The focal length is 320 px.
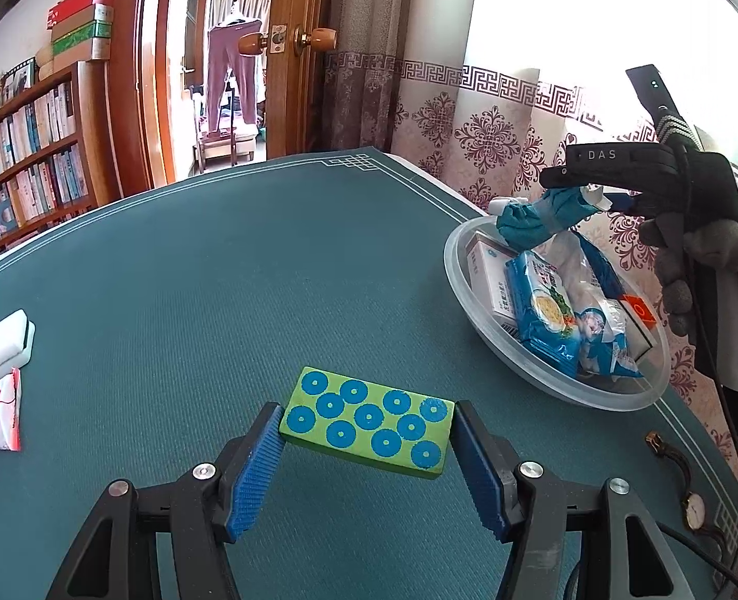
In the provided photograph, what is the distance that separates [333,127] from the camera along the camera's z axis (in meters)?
0.805

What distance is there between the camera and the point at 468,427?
94mm

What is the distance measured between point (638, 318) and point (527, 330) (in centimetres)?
12.3

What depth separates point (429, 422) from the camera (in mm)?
104

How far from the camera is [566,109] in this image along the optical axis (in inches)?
13.14

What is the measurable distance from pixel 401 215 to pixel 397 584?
0.327 m

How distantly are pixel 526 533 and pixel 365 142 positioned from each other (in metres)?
0.896

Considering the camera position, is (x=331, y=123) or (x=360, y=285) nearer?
(x=360, y=285)

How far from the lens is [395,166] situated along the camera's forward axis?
46.2cm

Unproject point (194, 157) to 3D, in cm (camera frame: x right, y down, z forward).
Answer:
(-171.4, -144.4, 261.3)

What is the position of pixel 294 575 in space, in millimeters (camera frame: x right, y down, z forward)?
(-34, 120, 99)

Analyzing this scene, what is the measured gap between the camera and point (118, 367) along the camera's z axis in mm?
165

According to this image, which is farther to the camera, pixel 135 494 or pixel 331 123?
pixel 331 123

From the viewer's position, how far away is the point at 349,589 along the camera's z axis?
0.097 metres

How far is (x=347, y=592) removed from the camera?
96 millimetres

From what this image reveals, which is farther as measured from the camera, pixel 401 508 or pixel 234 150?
pixel 234 150

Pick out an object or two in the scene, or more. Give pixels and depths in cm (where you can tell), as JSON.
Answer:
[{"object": "clear plastic bowl", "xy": [472, 300]}, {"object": "white box", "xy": [487, 265], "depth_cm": 22.6}, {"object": "white case", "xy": [7, 342]}, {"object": "teal table mat", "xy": [212, 281], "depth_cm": 23.6}, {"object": "orange-marked box", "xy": [640, 311], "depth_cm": 20.0}, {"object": "blue noodle packet", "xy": [549, 312], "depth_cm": 17.5}]

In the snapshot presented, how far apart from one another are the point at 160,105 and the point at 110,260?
7.321 feet
